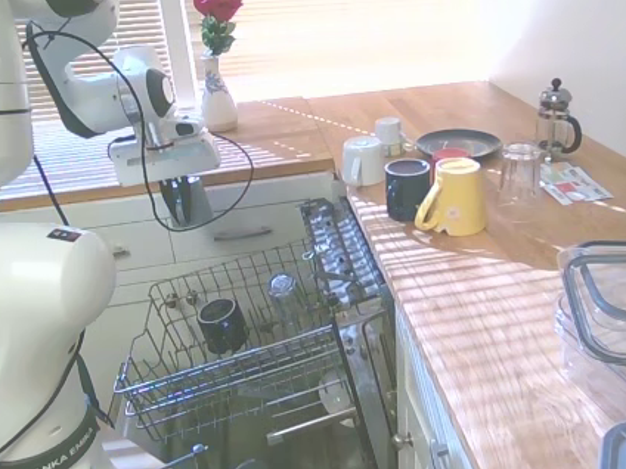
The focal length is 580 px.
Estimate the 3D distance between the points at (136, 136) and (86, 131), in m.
0.115
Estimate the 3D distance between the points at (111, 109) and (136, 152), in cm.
16.3
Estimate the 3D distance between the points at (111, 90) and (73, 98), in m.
0.060
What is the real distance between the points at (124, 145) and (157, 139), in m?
0.085
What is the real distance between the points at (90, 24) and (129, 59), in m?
0.253
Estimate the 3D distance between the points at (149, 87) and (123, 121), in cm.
7.6
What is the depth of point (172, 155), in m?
1.114
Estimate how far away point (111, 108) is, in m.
0.958
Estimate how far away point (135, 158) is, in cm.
111.5
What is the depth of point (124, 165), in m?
1.116
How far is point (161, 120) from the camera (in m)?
1.074
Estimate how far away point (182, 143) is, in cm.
110.5
